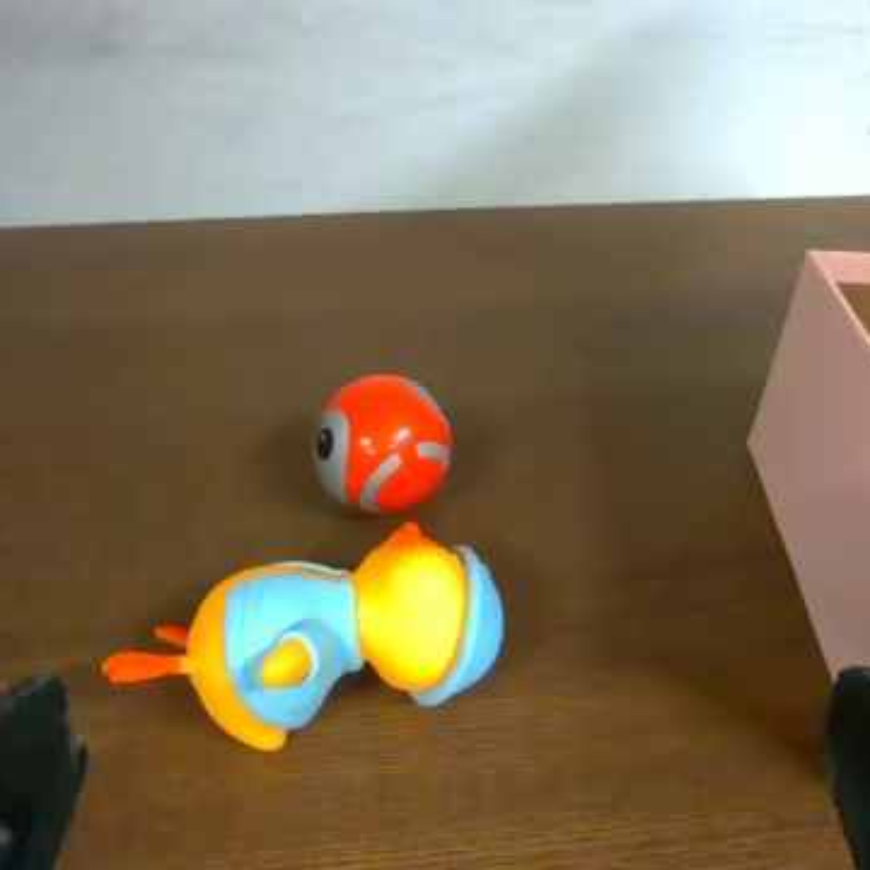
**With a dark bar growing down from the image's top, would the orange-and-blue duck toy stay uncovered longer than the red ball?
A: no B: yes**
B: yes

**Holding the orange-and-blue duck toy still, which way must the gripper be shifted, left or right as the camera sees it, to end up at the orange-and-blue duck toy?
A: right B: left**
B: left

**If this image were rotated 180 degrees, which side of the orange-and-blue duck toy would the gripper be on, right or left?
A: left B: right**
A: left

